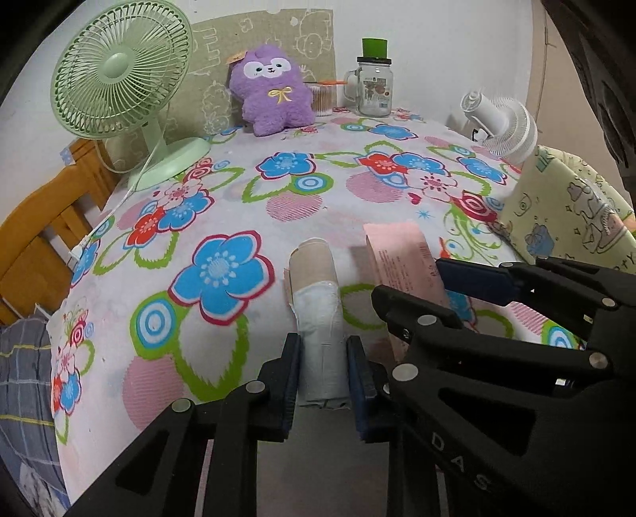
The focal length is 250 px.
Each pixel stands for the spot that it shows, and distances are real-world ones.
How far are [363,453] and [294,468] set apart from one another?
3.6cm

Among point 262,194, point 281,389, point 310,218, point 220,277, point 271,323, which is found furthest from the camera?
point 262,194

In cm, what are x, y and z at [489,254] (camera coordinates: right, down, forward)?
(14.9, -2.1, 17.9)

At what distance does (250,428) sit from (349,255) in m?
0.14

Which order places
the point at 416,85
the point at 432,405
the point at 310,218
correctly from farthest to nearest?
the point at 416,85 → the point at 310,218 → the point at 432,405

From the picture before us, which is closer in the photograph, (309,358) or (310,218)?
(309,358)

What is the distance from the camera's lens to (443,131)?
39.4 cm

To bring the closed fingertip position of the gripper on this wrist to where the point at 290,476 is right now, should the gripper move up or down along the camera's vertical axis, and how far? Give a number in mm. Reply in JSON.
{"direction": "down", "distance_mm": 67}

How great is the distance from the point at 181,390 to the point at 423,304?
14.5cm

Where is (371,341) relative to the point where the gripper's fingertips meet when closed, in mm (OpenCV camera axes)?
(30, 3, 10)

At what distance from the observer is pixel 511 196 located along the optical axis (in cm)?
16.0

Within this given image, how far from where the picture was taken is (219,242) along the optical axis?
0.669 feet

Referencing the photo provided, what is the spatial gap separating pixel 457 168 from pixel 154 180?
46.2 cm

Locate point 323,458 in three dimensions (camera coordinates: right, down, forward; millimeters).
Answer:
(1, 92, 101)

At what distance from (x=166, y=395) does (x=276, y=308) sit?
9.7 cm

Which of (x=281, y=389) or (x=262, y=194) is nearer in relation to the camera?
(x=281, y=389)

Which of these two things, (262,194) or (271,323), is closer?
(271,323)

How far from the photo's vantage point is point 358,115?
443 millimetres

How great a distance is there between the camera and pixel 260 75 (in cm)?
32.2

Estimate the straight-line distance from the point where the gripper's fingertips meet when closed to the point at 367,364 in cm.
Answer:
4.5

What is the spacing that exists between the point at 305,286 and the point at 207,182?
0.24m

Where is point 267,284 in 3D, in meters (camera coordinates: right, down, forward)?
(-0.038, 0.005, 0.172)

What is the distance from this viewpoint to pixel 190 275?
18.1 cm

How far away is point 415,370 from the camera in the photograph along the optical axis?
6.0 centimetres

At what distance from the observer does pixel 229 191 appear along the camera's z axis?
0.852ft

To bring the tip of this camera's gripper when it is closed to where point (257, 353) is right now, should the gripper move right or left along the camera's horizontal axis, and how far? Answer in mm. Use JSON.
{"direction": "left", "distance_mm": 38}

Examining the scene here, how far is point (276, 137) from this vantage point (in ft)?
1.21
